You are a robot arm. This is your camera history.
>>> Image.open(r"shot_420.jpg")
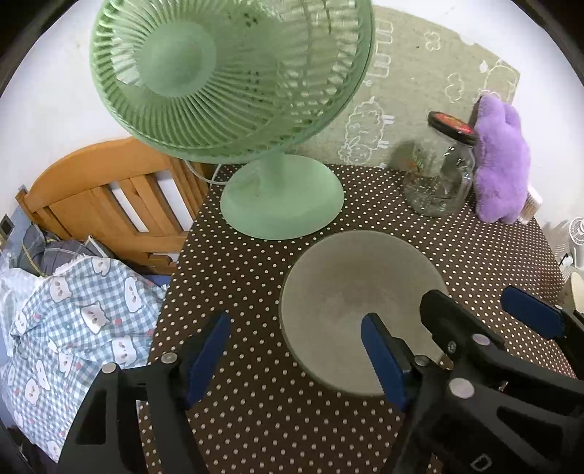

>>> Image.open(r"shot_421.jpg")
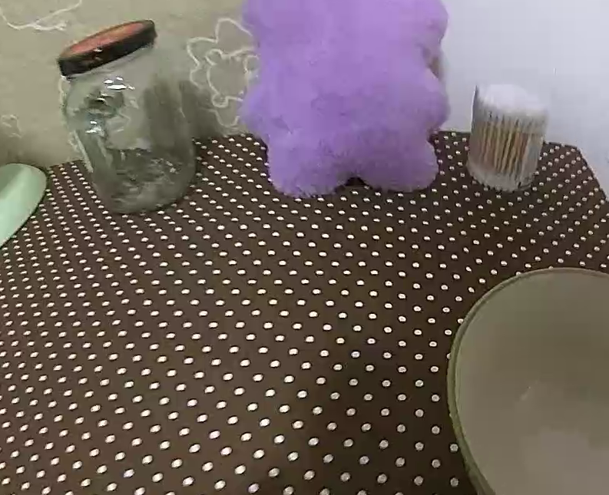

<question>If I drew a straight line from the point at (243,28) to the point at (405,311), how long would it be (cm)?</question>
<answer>28.1 cm</answer>
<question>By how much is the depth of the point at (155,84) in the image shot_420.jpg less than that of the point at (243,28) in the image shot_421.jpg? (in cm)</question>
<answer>29.4 cm</answer>
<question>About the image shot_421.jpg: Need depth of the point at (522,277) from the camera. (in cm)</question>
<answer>17.6 cm</answer>
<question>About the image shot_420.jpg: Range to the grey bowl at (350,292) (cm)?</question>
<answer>18.3 cm</answer>
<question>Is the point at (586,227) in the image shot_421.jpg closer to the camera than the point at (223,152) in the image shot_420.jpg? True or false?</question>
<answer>false</answer>
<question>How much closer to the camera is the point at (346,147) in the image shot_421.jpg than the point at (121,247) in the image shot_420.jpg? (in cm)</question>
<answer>24.7 cm</answer>
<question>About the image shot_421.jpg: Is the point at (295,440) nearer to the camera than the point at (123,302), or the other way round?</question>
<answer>the point at (295,440)</answer>
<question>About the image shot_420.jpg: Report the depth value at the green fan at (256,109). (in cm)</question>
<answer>11.2 cm</answer>
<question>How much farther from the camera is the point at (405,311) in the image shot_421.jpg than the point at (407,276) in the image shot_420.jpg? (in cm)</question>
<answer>8.9 cm</answer>
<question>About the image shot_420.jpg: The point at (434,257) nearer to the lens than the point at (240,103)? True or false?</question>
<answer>false</answer>
